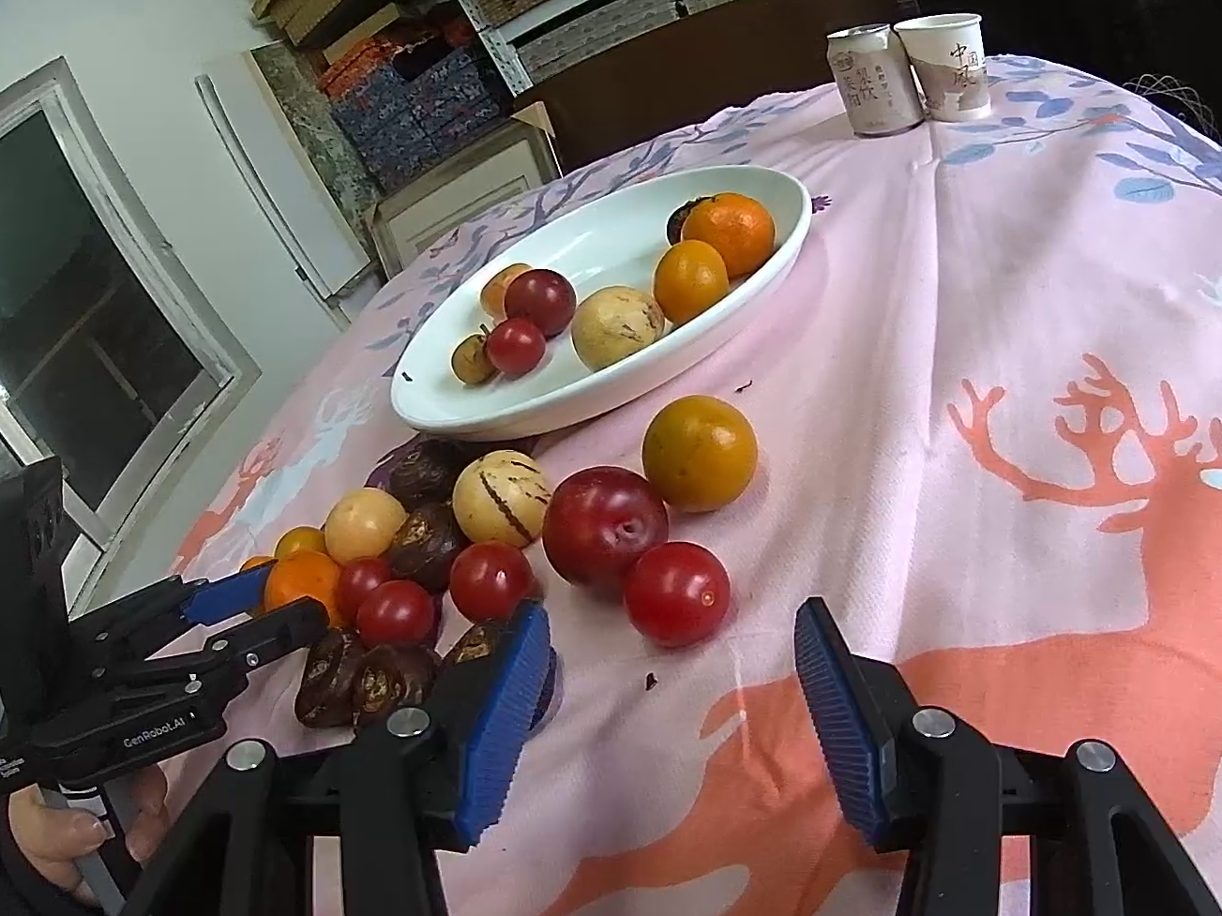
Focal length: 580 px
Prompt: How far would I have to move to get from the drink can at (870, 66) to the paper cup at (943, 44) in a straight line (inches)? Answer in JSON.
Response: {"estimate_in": 2.5}

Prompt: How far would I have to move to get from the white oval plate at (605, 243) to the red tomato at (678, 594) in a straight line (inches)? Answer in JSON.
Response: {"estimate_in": 12.3}

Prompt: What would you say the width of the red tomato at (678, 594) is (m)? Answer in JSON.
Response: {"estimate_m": 0.028}

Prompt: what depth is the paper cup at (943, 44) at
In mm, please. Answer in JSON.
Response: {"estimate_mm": 310}

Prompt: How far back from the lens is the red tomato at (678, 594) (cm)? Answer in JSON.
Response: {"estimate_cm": 14.8}

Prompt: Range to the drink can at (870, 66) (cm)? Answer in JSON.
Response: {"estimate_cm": 34.9}

